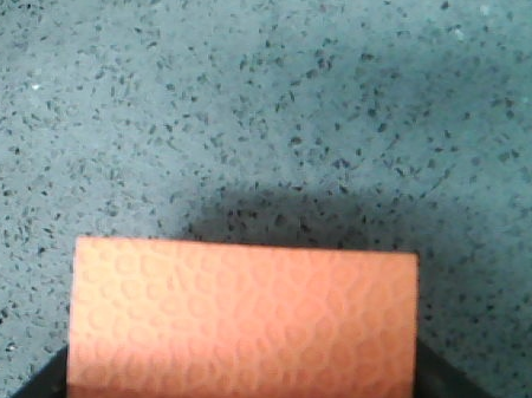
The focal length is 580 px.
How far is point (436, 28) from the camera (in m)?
0.163
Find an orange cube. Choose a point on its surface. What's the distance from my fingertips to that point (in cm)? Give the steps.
Where the fingertips would meet: pixel (241, 379), depth ≈ 11.7 cm
Orange cube: pixel (241, 382), depth ≈ 9.0 cm
Forward = object depth − fingertip depth = 9.0 − 11.7 = -2.7 cm
Right of the fingertips ≈ -0.1 cm
Down from the fingertips ≈ -0.7 cm
Straight-line distance = √(forward² + right² + down²) = √((-2.7)² + (-0.1)² + (-0.7)²) = 2.8 cm
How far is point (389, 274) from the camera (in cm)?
9.3
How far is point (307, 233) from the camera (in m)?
0.162
